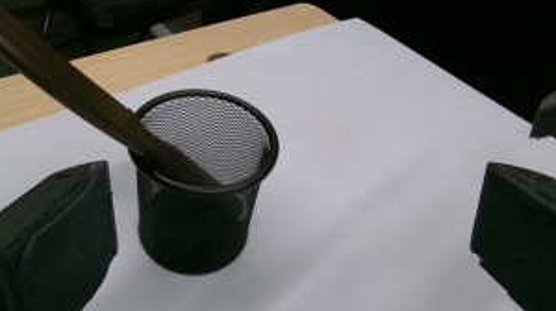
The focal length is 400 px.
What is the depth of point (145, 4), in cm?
97.7
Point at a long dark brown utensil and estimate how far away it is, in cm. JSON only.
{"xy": [36, 60], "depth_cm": 15.3}
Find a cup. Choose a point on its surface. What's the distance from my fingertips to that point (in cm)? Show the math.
Where the fingertips would meet: pixel (304, 186), depth ≈ 11.2 cm
Cup: pixel (193, 217), depth ≈ 23.6 cm
Forward = object depth - fingertip depth = 23.6 - 11.2 = 12.4 cm
Right of the fingertips ≈ -5.4 cm
Down from the fingertips ≈ 2.0 cm
Total distance = sqrt(forward^2 + right^2 + down^2) = sqrt(12.4^2 + (-5.4)^2 + 2.0^2) = 13.7 cm
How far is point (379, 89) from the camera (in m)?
0.499
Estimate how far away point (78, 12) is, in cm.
90.4
